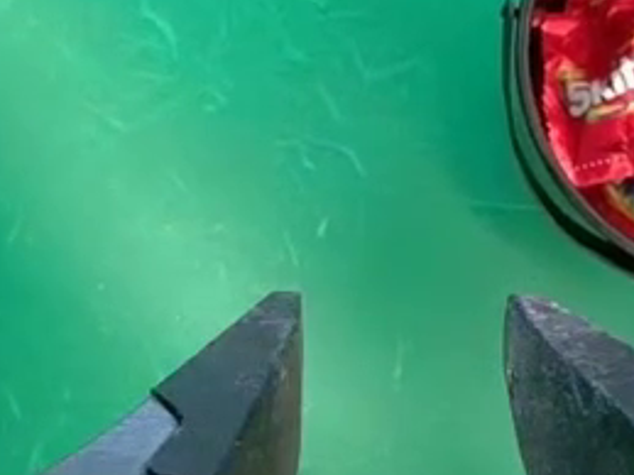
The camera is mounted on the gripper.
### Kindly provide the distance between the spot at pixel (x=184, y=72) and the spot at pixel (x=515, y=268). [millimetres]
About 176 mm apart.

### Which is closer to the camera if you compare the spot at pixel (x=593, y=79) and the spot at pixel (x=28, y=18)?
Should be the spot at pixel (x=593, y=79).

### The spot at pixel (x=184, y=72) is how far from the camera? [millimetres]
Roughly 369 mm.

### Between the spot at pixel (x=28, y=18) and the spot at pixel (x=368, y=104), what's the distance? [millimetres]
Approximately 166 mm.

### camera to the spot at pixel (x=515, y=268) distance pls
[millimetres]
About 353 mm from the camera.

